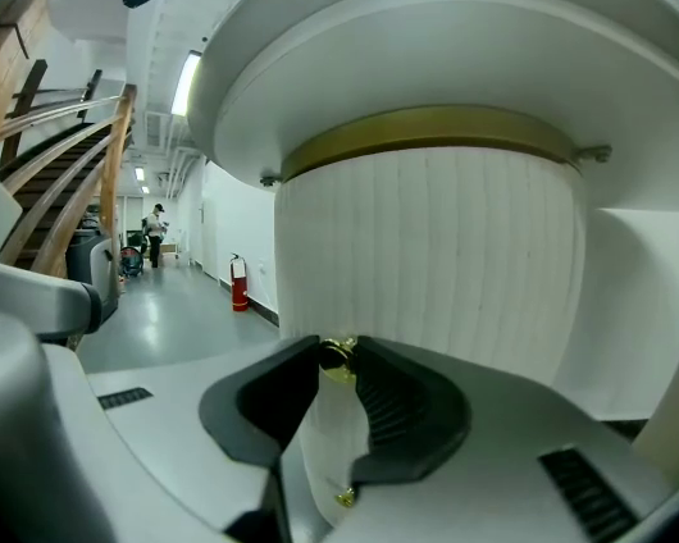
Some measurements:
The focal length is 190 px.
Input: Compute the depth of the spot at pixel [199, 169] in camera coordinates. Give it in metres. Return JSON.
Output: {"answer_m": 2.92}
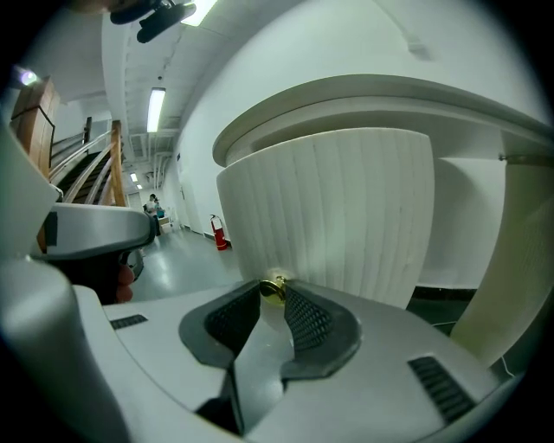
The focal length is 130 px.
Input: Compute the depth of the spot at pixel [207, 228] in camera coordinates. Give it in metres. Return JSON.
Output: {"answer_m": 2.22}
